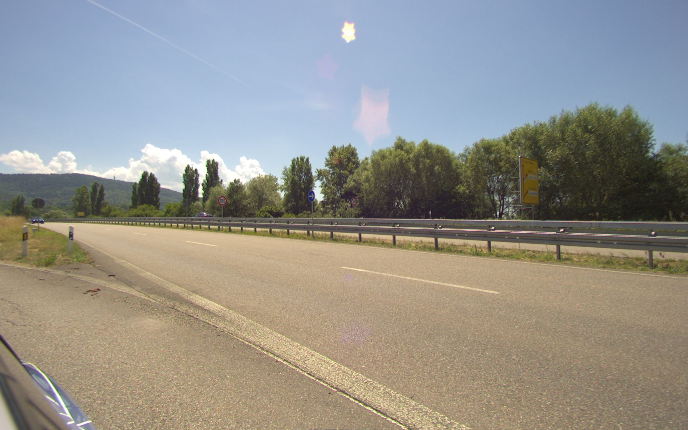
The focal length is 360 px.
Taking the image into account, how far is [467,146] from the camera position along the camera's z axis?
36528 millimetres

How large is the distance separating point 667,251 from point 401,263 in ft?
20.3

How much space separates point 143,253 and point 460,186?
29.4 metres

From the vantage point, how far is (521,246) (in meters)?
12.7

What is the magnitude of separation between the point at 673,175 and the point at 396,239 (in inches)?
805

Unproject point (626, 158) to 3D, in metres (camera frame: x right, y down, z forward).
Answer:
(20.42, -3.83, 25.37)

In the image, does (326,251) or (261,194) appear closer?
(326,251)

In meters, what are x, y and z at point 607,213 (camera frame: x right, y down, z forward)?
(18.68, -0.04, 24.81)

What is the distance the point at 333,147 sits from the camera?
5648 centimetres

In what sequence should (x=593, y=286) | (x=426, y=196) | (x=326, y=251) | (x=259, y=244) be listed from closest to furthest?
(x=593, y=286), (x=326, y=251), (x=259, y=244), (x=426, y=196)

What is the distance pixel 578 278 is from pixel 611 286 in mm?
624

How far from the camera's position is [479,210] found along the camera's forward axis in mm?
33227

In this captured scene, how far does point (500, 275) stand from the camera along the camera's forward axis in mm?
7396

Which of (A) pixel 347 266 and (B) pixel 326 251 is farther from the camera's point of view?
(B) pixel 326 251

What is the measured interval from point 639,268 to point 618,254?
2.09 metres

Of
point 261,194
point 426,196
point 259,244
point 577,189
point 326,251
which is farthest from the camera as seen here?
point 261,194

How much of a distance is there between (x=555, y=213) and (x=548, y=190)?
2.09 meters

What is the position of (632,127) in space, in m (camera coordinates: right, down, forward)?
(19.62, -5.62, 23.86)

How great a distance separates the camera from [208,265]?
9.61 meters

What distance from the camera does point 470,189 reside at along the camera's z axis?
3530 centimetres

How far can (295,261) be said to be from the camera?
10074mm

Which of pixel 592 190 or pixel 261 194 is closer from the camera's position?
pixel 592 190

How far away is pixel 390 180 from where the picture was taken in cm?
3967
